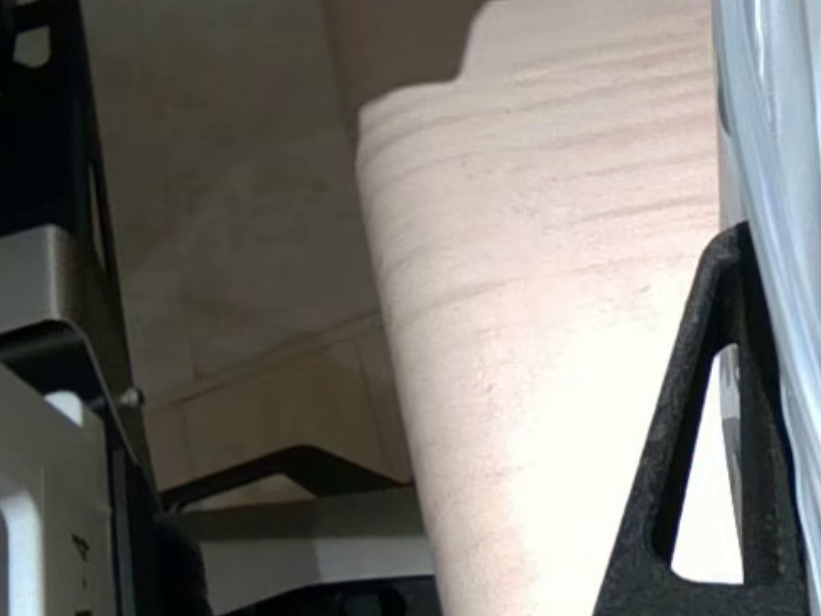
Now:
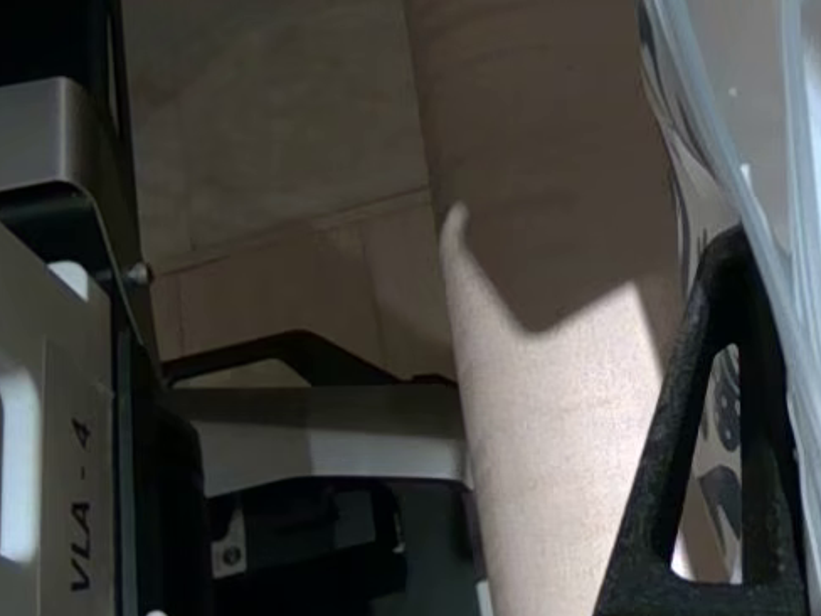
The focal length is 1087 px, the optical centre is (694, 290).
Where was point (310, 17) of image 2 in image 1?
[294, 146]
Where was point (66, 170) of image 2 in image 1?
[57, 309]
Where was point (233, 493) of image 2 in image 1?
[245, 609]
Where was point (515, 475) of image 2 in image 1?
[461, 536]
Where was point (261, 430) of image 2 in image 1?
[268, 543]
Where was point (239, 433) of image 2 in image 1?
[247, 548]
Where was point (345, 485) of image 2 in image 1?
[354, 590]
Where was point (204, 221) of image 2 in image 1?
[206, 350]
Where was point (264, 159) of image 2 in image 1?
[260, 284]
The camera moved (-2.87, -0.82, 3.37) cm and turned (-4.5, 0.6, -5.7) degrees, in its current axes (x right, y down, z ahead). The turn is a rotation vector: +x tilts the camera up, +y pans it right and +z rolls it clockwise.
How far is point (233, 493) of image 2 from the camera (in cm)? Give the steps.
Same point in image 1: (245, 609)
Lens distortion: small
Corrected for the turn = (245, 609) rotated by (4.5, -0.6, 5.7) degrees = (215, 474)
Parallax in y = 474 - 493 = -19 px
Pixels from centre = 474 - 290 = 184 px
Depth = (focal length * move down - pixels from centre * move ahead) / parallax = (1087 * (-0.82) - 184 * 3.37) / (-19) = (-891.34 - 620.08) / (-19) = -1511.42 / (-19) = 79.5 cm
